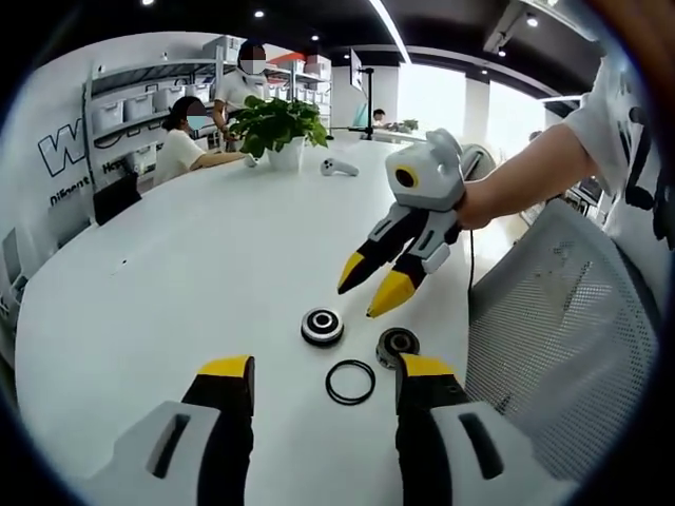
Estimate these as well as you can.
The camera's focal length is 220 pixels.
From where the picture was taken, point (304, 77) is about 295.1 cm away.
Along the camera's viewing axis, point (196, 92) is 141.2 cm out.
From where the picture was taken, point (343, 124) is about 463.4 cm away.
